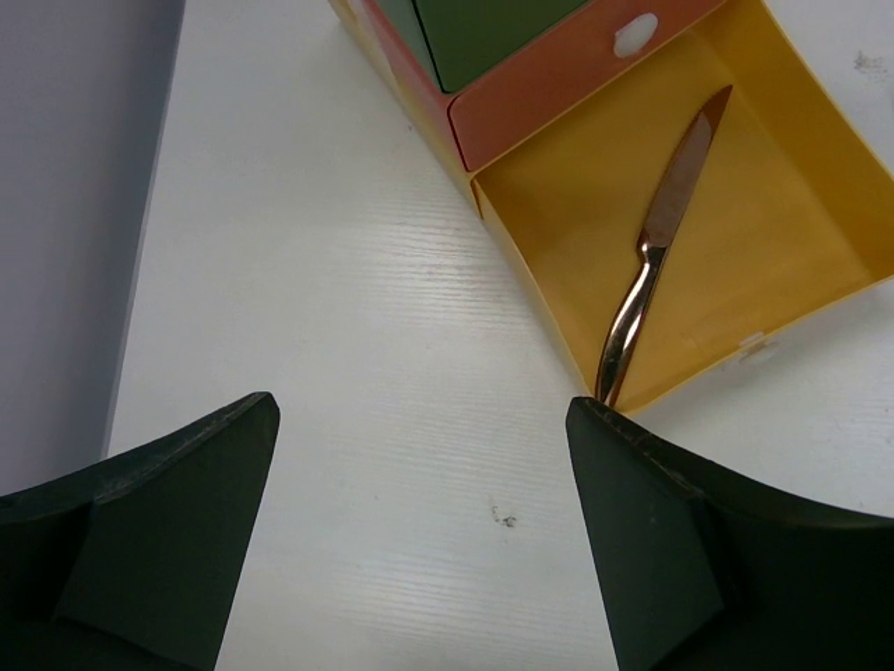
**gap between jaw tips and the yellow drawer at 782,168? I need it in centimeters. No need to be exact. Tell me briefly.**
From the end effector fingertips to the yellow drawer at 782,168 it is 31 centimetres.

